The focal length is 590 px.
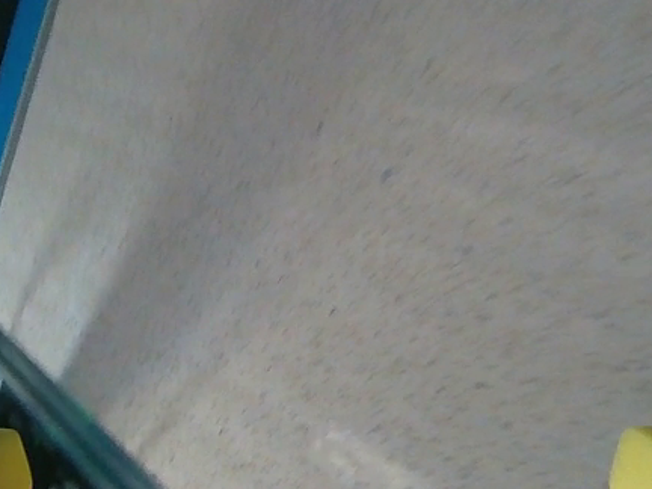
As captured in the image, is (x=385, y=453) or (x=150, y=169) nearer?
(x=385, y=453)

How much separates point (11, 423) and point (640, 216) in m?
0.579

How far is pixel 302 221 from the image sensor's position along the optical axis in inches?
15.92

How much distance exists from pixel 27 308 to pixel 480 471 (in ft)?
1.555

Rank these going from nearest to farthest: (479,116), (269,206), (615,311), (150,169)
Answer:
(615,311)
(479,116)
(269,206)
(150,169)

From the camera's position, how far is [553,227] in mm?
311

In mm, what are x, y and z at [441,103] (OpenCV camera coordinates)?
(69, -85, 356)

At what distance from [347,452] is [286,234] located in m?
0.148

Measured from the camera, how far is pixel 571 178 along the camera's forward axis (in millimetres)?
309

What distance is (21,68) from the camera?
0.666 meters

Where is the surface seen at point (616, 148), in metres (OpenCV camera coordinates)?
(0.146, -0.048, 0.298)

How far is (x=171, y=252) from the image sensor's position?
476mm

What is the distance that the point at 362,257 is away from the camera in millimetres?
375

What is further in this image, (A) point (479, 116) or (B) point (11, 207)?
(B) point (11, 207)

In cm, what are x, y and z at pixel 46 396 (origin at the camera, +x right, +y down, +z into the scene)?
(-26.7, 14.4, 55.3)

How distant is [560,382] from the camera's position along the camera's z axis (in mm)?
302

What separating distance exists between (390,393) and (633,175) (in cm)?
17.7

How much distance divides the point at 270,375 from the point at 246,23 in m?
0.267

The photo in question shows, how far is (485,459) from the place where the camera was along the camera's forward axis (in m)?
0.319

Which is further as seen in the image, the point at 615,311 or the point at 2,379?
the point at 2,379

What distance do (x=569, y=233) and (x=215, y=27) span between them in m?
0.322

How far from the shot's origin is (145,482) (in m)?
0.465

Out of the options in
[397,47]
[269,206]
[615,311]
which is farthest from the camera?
[269,206]
